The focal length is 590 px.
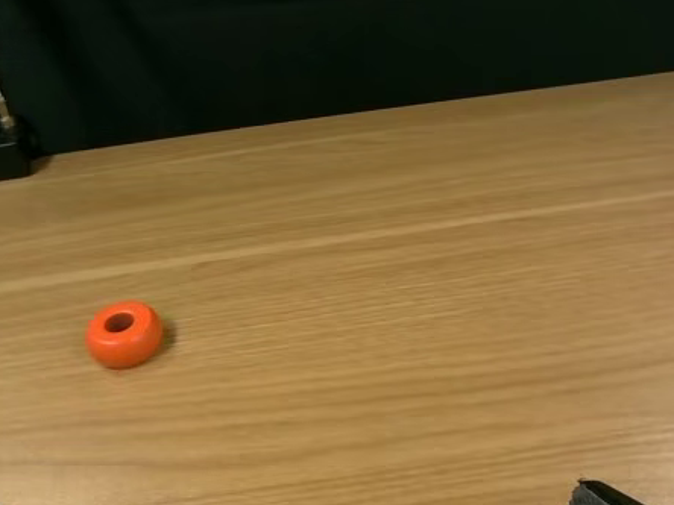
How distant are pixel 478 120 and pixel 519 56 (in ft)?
0.588

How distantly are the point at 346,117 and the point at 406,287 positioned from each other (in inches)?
11.23

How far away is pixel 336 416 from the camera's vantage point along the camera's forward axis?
285 mm

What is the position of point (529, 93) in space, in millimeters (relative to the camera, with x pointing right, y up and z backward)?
(190, 159, -623)

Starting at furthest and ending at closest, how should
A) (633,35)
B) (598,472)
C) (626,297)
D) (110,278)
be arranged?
(633,35) > (110,278) > (626,297) > (598,472)

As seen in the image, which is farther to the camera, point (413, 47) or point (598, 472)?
point (413, 47)

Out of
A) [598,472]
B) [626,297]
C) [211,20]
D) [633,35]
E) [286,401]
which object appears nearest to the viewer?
[598,472]

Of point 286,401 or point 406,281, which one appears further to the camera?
point 406,281

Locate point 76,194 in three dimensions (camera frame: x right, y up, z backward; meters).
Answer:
(-0.230, 0.051, -0.505)

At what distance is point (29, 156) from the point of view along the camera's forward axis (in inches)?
21.90

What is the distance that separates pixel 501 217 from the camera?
1.409 ft

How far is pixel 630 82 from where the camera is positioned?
0.629 meters

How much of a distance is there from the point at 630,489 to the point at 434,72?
0.550 metres

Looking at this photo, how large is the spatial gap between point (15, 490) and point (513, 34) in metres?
0.660

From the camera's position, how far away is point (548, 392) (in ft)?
0.960

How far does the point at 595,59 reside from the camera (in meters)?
0.716

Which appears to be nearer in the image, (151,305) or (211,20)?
(151,305)

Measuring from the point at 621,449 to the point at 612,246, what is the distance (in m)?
0.166

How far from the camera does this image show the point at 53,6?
0.629 meters

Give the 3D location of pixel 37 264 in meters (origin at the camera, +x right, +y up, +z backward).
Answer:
(-0.221, -0.008, -0.415)

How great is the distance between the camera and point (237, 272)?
39.2 cm

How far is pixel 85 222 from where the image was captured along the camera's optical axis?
1.515 feet

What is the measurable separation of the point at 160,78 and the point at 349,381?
1.664 ft
